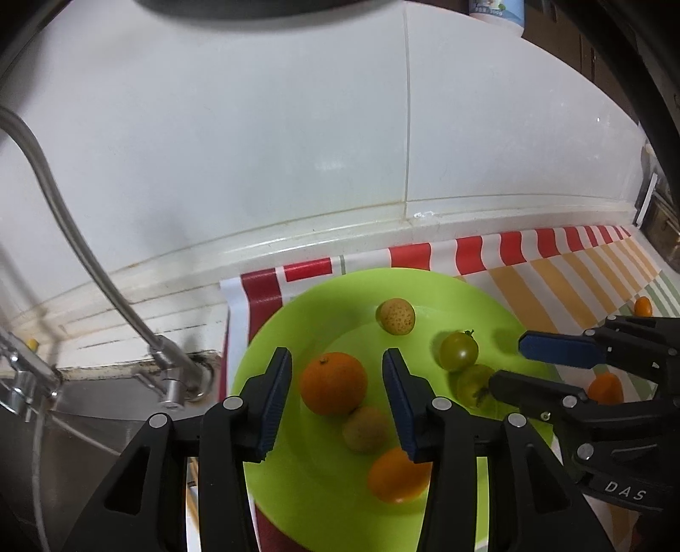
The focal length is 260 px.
Q: What is the direct line distance between the lime green plate located at <306, 488> and the spot at pixel <271, 286>? Roughly is fine. Reply in plain English.
A: ~6 in
Q: How far back from the lens is the lime green plate located at <306, 488>? Roughly is fine. Reply in plain English.
A: Looks like 4 in.
Q: Do you think the spot at pixel <178, 270> or the oval orange fruit located at <398, 476> is closer to the camera? Reply in plain English.
A: The oval orange fruit located at <398, 476>, by the look of it.
Q: how far away is the spot at pixel <161, 132> from the camera in this shot
Roughly is fine. Reply in plain English.
A: 5 in or so.
Q: Between the spot at pixel <271, 286> and the spot at pixel <188, 202>, what's closest to the camera? Reply in plain English.
A: It looks like the spot at pixel <188, 202> is nearer.
